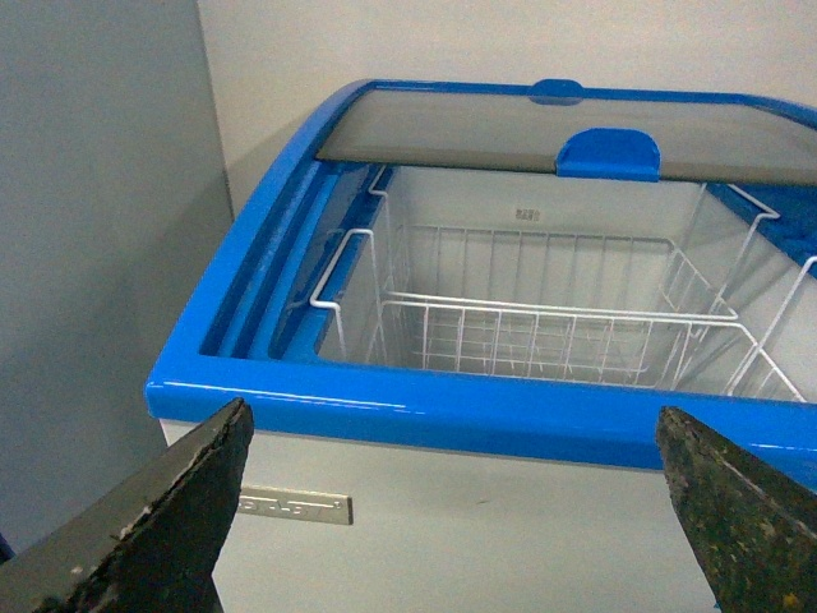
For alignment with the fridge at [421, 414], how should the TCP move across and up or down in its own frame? left 0.1 inches and down 3.3 inches
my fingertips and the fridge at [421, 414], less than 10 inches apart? yes
